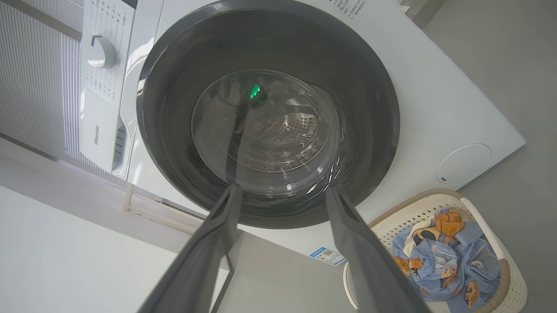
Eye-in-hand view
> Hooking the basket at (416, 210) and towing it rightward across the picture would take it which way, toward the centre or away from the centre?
Away from the centre
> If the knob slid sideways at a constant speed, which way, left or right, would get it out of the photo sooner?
Left
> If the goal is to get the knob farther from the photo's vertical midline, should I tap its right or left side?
Right
